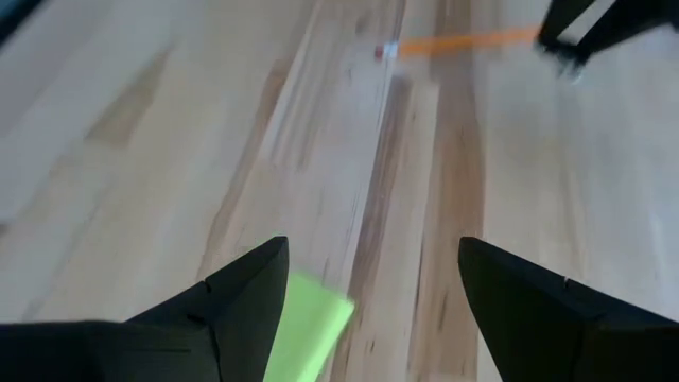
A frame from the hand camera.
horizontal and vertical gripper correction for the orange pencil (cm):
right: 8, then up: 7
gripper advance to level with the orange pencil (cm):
27
